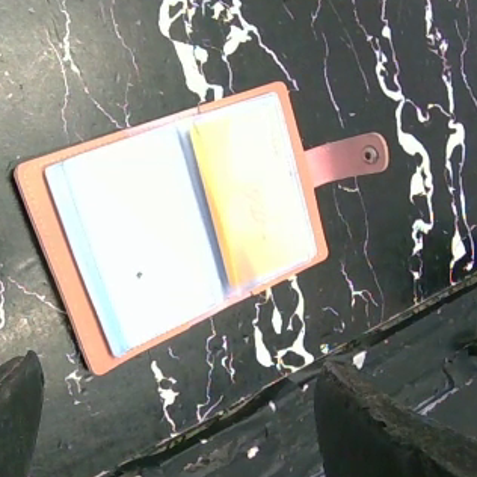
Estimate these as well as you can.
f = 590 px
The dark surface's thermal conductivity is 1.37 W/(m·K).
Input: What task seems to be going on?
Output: Handling an open card holder
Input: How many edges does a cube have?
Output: Twelve edges
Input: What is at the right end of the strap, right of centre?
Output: A round snap fastener
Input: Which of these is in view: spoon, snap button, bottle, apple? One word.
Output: Button
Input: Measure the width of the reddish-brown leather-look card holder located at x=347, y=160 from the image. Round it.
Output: About 0.10 m.
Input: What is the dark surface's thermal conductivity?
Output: 1.37 W/(m·K)
